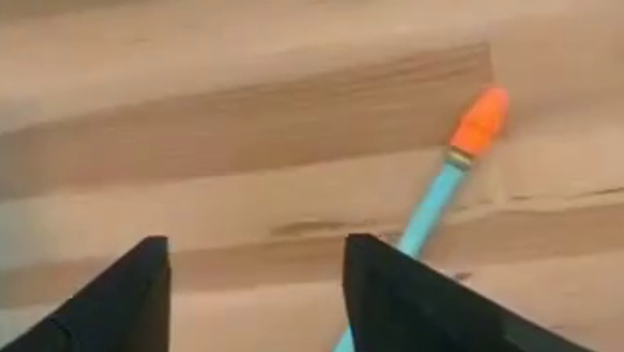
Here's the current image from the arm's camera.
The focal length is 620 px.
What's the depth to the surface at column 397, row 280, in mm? about 90 mm
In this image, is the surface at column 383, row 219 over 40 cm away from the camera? no
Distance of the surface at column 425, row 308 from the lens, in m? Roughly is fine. about 0.08 m
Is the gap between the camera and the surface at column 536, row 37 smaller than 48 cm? yes
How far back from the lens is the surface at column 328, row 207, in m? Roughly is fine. about 0.24 m
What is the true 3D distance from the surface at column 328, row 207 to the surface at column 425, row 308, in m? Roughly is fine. about 0.16 m
